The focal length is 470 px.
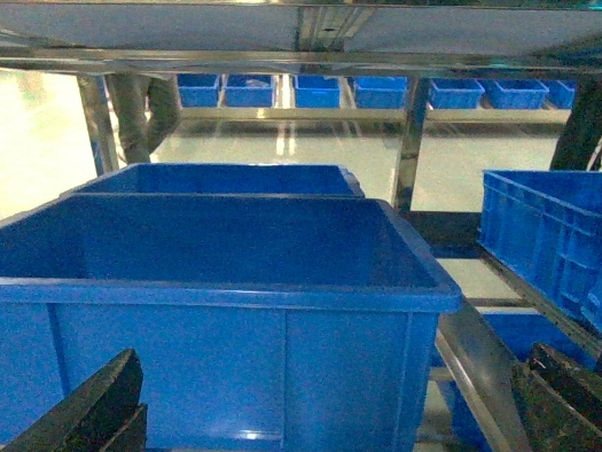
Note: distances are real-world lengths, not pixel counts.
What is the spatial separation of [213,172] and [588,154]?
768 mm

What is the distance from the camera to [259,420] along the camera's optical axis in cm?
39.6

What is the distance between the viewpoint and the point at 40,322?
366 millimetres

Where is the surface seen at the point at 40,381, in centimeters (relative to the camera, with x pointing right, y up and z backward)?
(-22.4, -13.4, -38.7)

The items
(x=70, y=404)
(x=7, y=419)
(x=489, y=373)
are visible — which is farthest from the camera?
(x=489, y=373)

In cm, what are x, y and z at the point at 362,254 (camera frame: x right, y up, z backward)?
(8.8, -4.1, -67.2)

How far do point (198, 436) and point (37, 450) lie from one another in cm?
37.5

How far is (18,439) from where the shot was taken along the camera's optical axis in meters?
0.07

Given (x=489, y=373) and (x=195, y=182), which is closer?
(x=489, y=373)

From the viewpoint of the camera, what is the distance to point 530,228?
82.2 cm

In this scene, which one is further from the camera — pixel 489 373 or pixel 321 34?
pixel 489 373

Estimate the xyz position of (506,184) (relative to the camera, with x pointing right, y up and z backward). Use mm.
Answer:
(400, 81, -916)

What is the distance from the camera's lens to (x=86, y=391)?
81 millimetres

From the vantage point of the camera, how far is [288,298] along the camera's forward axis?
0.35 meters

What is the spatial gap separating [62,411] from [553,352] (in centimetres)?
9.2

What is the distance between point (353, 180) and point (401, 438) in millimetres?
530

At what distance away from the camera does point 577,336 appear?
0.69 metres

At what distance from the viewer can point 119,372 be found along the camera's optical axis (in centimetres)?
8.7

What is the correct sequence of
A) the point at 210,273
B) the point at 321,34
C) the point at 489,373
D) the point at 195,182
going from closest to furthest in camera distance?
1. the point at 321,34
2. the point at 489,373
3. the point at 210,273
4. the point at 195,182

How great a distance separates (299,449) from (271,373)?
0.283 feet

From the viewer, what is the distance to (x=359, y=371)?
0.38m

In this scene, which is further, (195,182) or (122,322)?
(195,182)

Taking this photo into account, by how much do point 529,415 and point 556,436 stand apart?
0.035 feet
